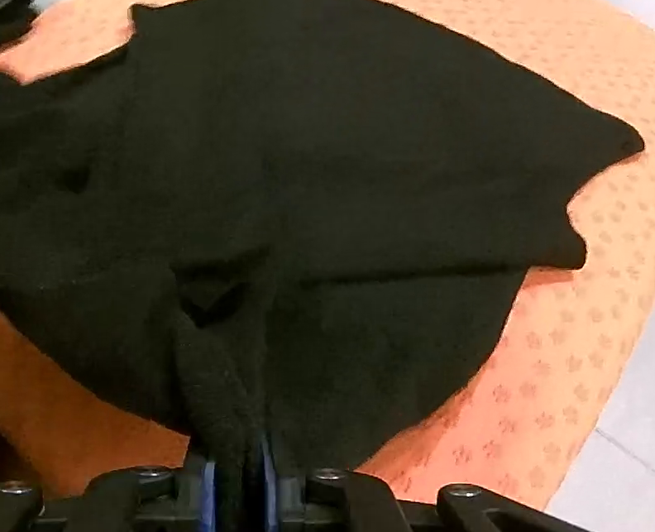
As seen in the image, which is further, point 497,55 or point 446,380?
point 497,55

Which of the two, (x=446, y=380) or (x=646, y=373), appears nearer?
(x=446, y=380)

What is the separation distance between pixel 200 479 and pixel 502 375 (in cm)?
26.0

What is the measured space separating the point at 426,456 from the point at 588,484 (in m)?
0.986

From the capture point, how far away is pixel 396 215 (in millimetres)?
374

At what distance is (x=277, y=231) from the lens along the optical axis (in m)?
0.346

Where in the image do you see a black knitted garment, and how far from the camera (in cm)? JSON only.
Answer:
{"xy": [307, 139], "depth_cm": 41.0}

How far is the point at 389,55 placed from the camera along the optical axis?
500 mm

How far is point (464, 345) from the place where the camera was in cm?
31.8

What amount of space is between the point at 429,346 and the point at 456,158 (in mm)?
166

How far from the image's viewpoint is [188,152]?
14.97 inches

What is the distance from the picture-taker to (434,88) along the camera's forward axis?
47.8cm

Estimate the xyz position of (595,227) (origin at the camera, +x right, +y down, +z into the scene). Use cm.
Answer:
(19.4, -3.0, 41.8)

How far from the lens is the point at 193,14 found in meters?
0.515

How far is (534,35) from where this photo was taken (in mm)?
612

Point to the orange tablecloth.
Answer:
(629,337)

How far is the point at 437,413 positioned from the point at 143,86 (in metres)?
0.303

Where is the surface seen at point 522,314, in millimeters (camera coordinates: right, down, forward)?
(117, 28, 357)

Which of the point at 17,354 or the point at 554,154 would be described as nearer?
the point at 17,354
